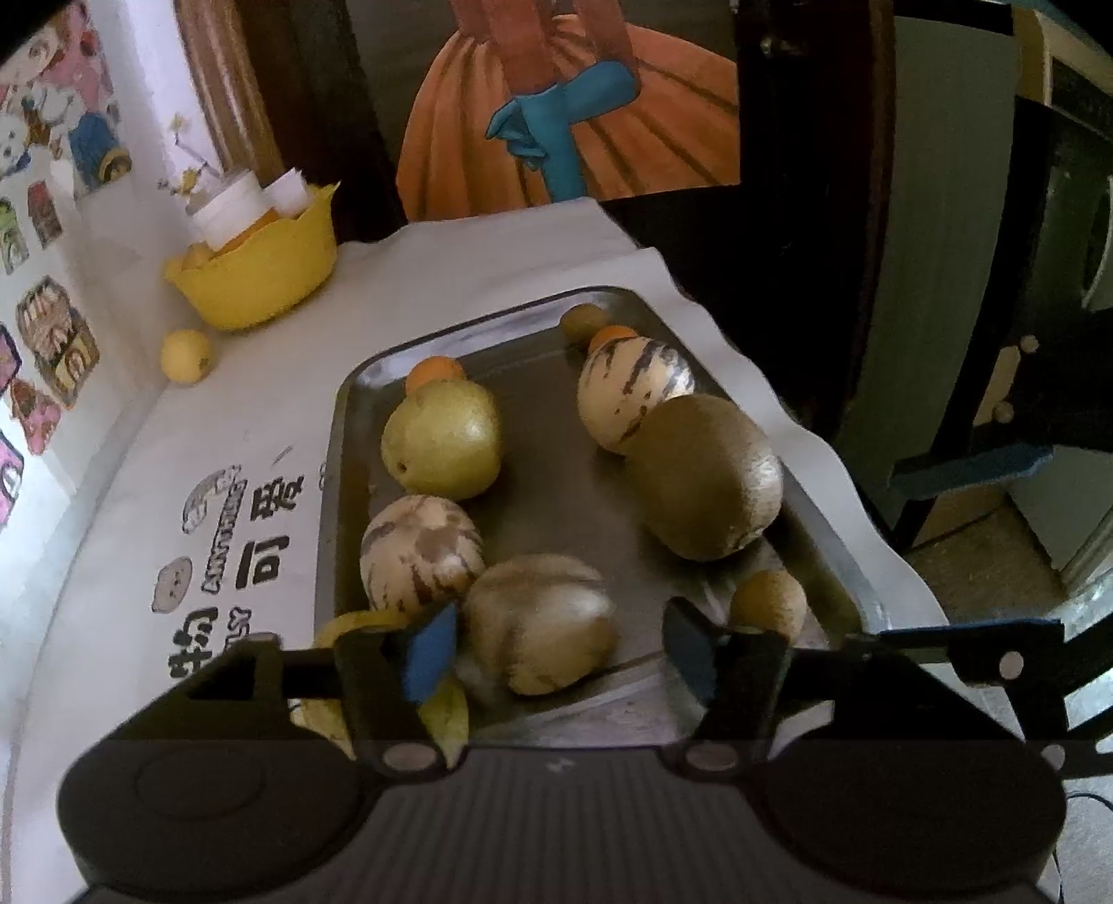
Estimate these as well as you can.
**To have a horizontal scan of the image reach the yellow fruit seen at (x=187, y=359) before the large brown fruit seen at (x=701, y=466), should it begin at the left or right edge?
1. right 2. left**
2. left

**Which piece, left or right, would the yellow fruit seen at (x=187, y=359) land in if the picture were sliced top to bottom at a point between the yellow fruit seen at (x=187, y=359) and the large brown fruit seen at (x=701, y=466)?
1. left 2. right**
1. left

